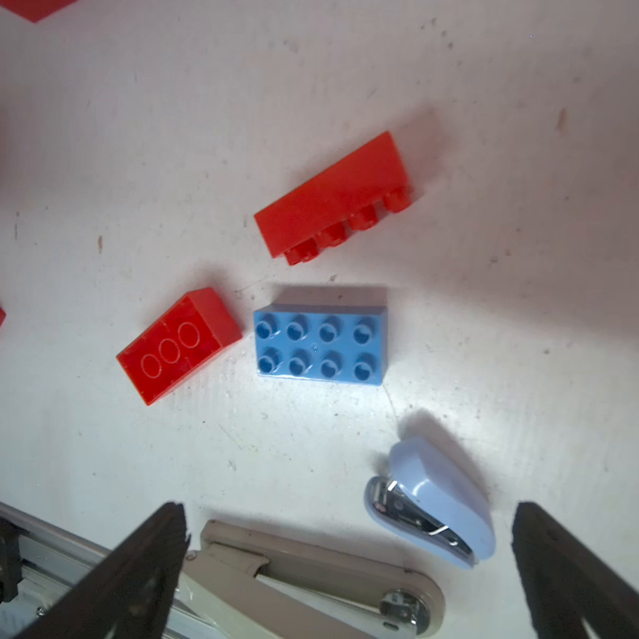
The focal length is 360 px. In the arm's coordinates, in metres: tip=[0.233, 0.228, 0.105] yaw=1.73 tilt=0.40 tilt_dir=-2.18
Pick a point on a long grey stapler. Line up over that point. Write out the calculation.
Long grey stapler: pixel (313, 574)
Where the gripper would land: (394, 387)
Error right in the picture ≈ -0.044 m
Error up in the picture ≈ -0.110 m
Picture right, in the arm's axes = (cos(yaw), sin(yaw)) = (cos(1.73), sin(1.73)) = (-0.159, 0.987)
Picture up, in the arm's axes = (-sin(yaw), cos(yaw)) = (-0.987, -0.159)
Move = error right · picture right + error up · picture up = -0.044 · (-0.159, 0.987) + (-0.110) · (-0.987, -0.159) = (0.116, -0.026) m
New position = tip + move = (0.233, 0.228) + (0.116, -0.026) = (0.349, 0.202) m
Distance to move = √(0.116² + (-0.026)²) = 0.119 m
Lined up to begin with (within 0.02 m)? 0.119 ≥ 0.02, so no
